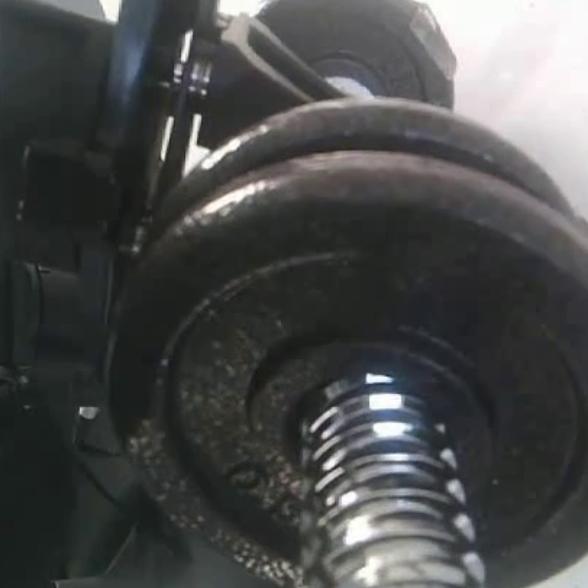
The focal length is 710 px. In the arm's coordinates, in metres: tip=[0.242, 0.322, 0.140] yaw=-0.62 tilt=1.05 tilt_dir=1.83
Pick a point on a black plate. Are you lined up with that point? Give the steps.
Black plate: at (455, 341)
Where the gripper would land if lowered vertically: (334, 481)
Offset right in the picture ≈ 0.037 m
Offset up in the picture ≈ 0.019 m
Picture right, in the arm's axes = (cos(yaw), sin(yaw)) = (cos(-0.62), sin(-0.62)) = (0.814, -0.581)
Picture up, in the arm's axes = (-sin(yaw), cos(yaw)) = (0.581, 0.814)
Move = offset right * picture right + offset up * picture up = 0.037 * (0.814, -0.581) + 0.019 * (0.581, 0.814) = (0.041, -0.006) m
New position = tip + move = (0.242, 0.322) + (0.041, -0.006) = (0.283, 0.316) m
Distance to move = sqrt(0.041^2 + (-0.006)^2) = 0.041 m
Lined up (within 0.02 m)? 0.041 >= 0.02, so no
